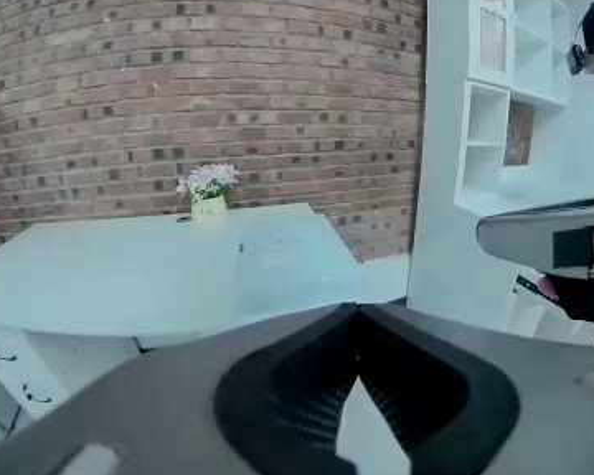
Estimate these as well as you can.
Which of the panel at x=291, y=259 and pixel x=344, y=53 is at the front, depth-wise? Tell me briefly.
Answer: The panel at x=291, y=259 is nearer.
Which of pixel x=304, y=291 and pixel x=357, y=47 is at the front, depth-wise? Tell me briefly.
Answer: Pixel x=304, y=291 is nearer.
Which of pixel x=532, y=244 and pixel x=340, y=47 is at the front, depth-wise? Tell me briefly.
Answer: Pixel x=532, y=244 is nearer.
